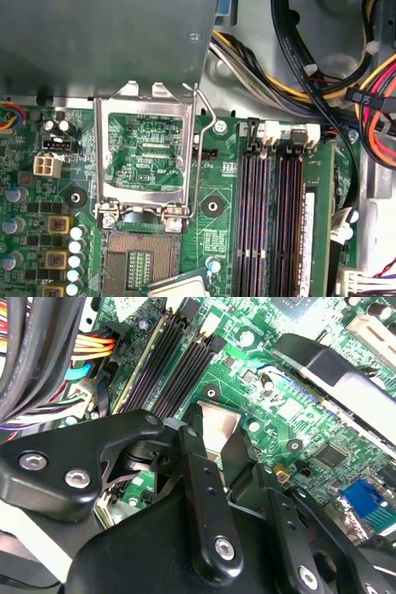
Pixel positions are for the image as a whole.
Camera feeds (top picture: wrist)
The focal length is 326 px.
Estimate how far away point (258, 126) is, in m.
0.176
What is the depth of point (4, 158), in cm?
18.0
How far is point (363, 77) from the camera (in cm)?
19.1
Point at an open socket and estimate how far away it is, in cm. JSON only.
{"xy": [138, 269], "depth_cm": 17.5}
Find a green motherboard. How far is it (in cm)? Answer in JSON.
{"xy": [17, 238], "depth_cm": 17.8}
